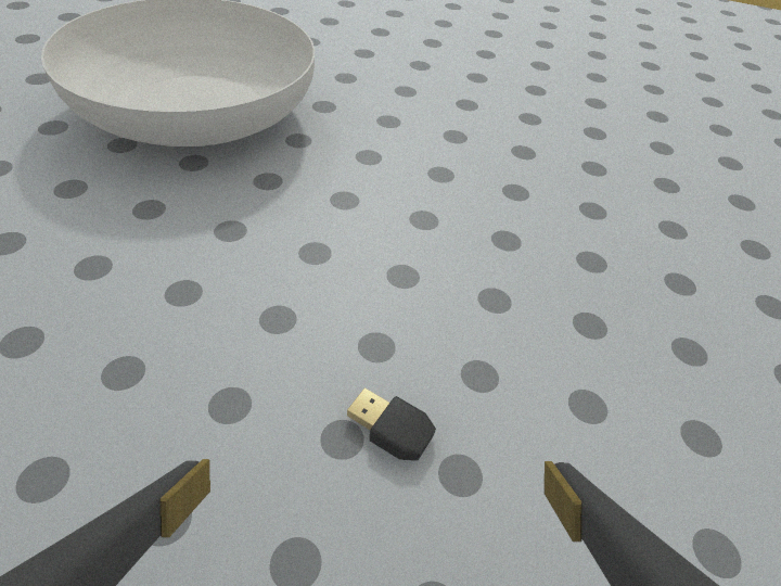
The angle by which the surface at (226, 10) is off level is 85 degrees.
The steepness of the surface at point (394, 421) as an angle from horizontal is 0 degrees.
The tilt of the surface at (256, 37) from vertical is 31 degrees.
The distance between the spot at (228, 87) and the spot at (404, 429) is 11 inches.
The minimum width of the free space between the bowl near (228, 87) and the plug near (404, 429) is 6 inches.
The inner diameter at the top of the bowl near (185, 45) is 6 inches.
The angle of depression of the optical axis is 47 degrees.
